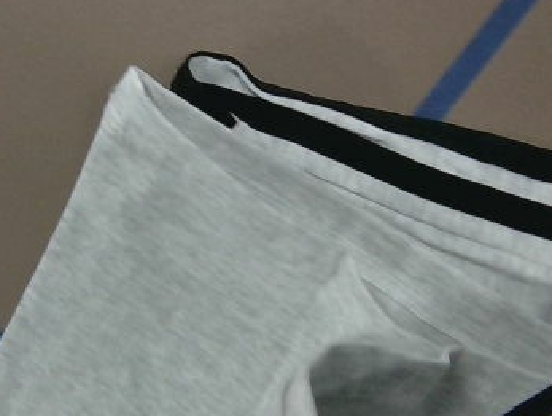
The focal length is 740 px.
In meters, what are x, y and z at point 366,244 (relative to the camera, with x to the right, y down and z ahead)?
(0.033, 0.013, 0.268)

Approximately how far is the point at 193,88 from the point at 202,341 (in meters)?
0.096

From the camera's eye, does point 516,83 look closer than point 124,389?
Yes

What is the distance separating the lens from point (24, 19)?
29.0 centimetres

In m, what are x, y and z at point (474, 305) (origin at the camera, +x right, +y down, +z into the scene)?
(0.069, 0.034, 0.261)

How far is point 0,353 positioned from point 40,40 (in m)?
0.126

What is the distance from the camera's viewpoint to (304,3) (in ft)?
0.893

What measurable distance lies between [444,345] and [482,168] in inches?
2.50

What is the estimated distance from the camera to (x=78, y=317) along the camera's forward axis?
0.287 metres

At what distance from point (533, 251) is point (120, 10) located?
0.580 feet

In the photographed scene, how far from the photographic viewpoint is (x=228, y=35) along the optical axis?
27.6 centimetres

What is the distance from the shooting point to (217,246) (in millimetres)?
276

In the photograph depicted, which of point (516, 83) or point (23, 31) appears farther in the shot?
point (23, 31)

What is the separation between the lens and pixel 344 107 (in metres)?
0.270

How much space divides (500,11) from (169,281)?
15.7cm

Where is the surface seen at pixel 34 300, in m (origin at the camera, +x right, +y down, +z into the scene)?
(-0.096, 0.037, 0.290)

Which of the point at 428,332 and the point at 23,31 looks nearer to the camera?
the point at 428,332

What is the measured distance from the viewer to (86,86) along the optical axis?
0.941ft

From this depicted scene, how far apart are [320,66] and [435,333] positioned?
104 millimetres

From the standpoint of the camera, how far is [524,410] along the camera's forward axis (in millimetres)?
258

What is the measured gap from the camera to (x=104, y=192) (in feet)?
0.928
